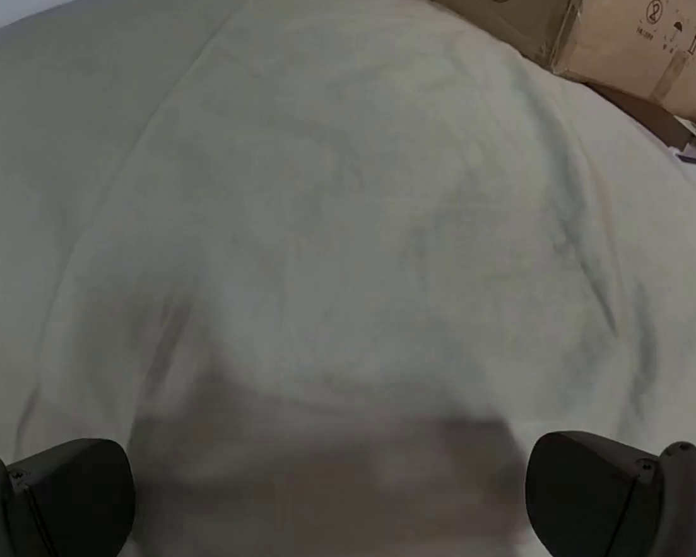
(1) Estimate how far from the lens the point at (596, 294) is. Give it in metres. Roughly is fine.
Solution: It's 0.13 metres away.
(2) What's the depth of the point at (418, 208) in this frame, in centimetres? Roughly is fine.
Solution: The point at (418, 208) sits about 14 centimetres away.
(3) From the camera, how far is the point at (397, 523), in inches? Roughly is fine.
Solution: Roughly 3 inches.
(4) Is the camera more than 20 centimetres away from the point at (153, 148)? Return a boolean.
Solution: false
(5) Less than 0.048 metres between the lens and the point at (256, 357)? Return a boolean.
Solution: false
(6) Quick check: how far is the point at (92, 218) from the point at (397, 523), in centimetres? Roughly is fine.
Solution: About 15 centimetres apart.
